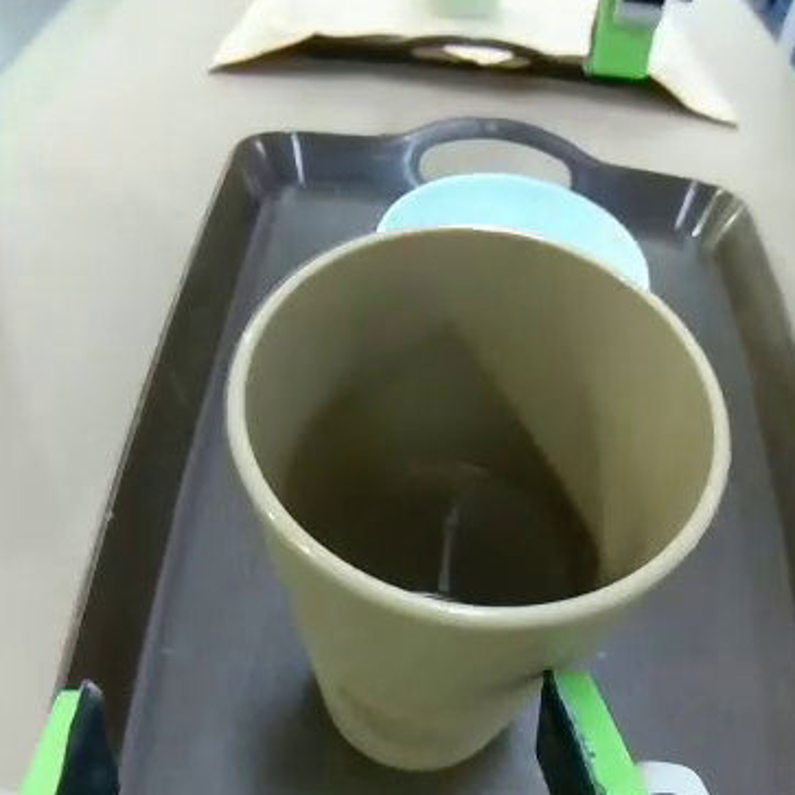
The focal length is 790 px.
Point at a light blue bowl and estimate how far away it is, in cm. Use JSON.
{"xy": [537, 209], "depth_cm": 33.5}
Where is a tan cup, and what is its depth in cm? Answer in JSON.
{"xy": [478, 430], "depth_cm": 20.1}
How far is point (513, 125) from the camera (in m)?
0.407
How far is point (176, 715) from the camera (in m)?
0.255
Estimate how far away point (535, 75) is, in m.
0.517
